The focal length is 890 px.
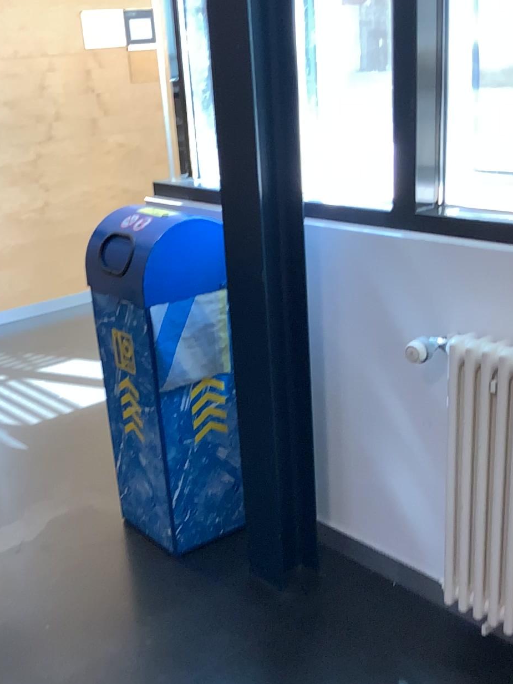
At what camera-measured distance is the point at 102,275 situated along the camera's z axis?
2.67 meters

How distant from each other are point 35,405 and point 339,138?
2.51 m

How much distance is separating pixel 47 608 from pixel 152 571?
35 centimetres

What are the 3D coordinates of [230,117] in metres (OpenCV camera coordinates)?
(-0.06, -0.57, 2.31)

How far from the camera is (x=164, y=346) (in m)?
2.67

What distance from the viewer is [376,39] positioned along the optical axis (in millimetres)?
2193

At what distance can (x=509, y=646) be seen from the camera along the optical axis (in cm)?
230

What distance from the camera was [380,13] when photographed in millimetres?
2171

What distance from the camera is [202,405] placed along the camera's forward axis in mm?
2810

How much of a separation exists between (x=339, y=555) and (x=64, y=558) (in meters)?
0.91

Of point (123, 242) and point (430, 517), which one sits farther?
point (123, 242)

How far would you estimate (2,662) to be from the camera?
2383 millimetres

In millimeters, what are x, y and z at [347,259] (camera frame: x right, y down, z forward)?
(255, -229, 2500)

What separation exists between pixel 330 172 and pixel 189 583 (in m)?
1.31

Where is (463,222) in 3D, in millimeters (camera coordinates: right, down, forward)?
(512, -294, 2215)

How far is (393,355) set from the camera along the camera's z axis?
2.44m

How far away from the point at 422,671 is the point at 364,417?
0.73m

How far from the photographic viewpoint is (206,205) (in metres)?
2.97

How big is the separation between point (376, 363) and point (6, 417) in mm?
2292
